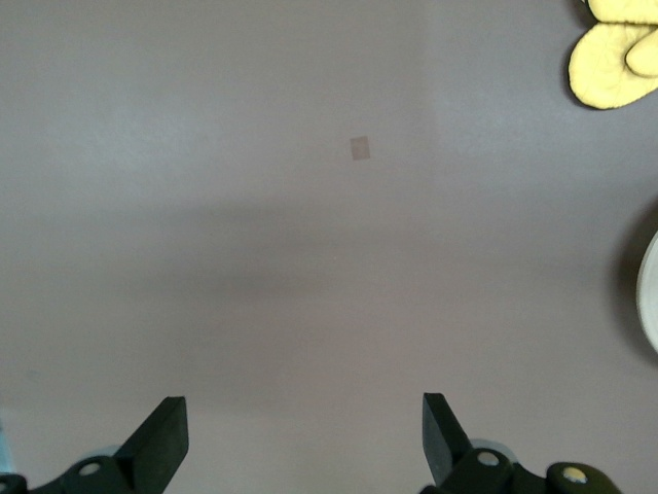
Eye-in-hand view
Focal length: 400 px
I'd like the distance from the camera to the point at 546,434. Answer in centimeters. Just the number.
59.6
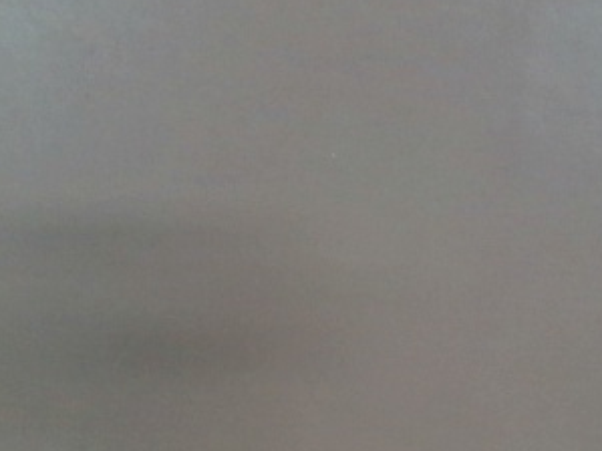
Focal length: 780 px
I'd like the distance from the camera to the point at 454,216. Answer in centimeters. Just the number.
55.8
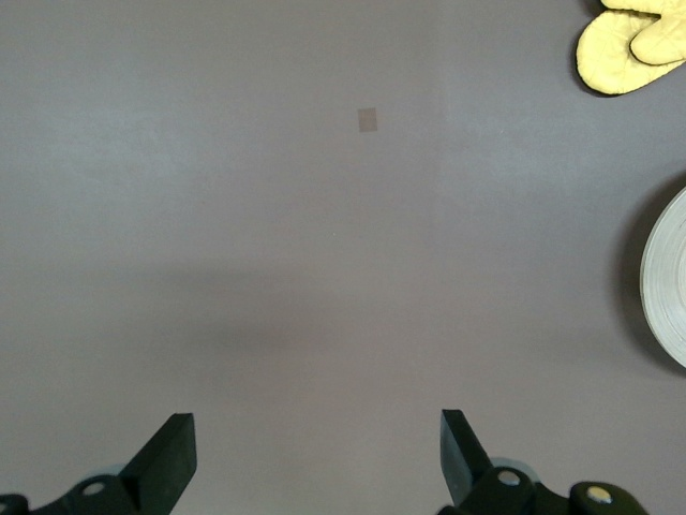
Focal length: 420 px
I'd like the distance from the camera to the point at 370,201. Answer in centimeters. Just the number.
55.7
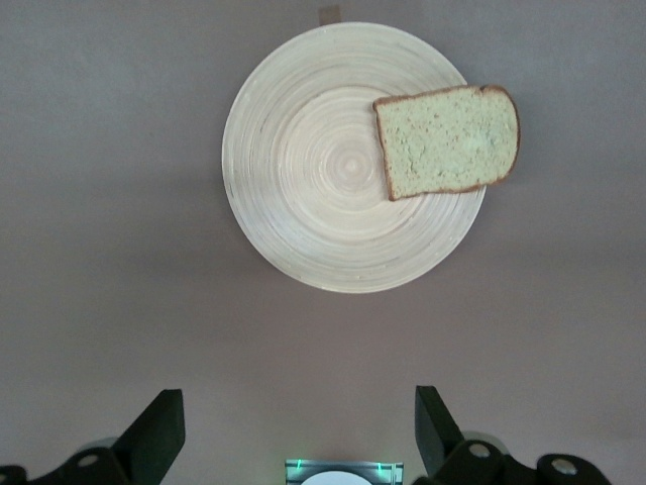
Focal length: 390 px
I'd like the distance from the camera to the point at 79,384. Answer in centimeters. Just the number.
60.8
